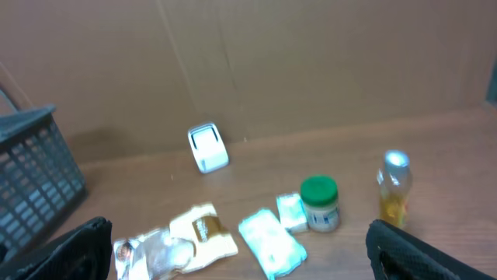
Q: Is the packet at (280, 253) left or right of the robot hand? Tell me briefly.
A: To reach the packet at (280, 253), the hand has to go right.
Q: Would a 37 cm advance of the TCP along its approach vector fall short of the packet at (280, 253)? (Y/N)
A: N
